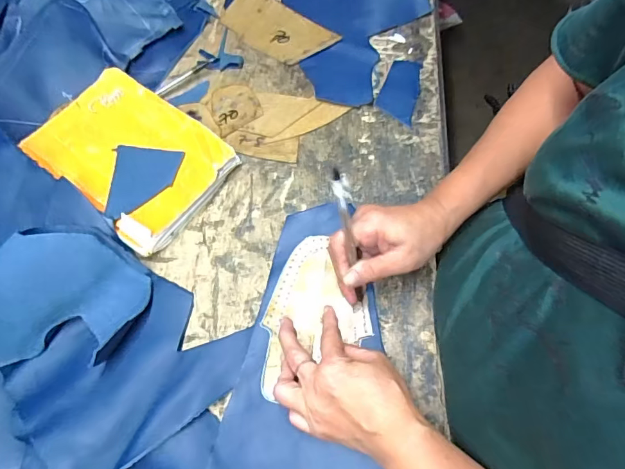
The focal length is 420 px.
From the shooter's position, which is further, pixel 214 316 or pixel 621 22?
pixel 214 316

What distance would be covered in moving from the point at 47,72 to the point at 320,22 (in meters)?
0.333

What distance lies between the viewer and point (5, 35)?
51.3 cm

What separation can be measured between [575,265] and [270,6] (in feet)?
1.666

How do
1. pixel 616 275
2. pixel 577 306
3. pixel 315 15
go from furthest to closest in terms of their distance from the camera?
pixel 315 15, pixel 577 306, pixel 616 275

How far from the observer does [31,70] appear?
517 mm

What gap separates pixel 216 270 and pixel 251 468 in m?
0.182

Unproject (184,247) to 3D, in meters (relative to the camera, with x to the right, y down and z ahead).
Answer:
(-0.131, 0.013, 0.447)

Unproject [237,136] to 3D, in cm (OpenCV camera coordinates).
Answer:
(-8.5, -11.4, 49.7)

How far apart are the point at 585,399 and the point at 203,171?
385 millimetres

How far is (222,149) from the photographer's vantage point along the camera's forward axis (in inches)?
17.91

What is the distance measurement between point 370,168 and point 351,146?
3.9cm

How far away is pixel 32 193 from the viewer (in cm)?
42.4

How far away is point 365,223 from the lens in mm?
354

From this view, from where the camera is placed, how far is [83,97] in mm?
502

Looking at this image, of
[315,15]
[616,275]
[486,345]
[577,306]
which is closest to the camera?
[616,275]

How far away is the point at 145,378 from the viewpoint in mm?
378

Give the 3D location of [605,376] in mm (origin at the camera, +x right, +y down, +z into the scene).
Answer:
(148, 72, 201)

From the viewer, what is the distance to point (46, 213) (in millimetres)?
421

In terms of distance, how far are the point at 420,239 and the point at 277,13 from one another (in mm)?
389

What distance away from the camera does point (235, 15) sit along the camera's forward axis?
56.6 cm

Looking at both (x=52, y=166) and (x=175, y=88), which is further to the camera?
(x=175, y=88)

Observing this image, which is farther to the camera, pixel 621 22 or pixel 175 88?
pixel 175 88
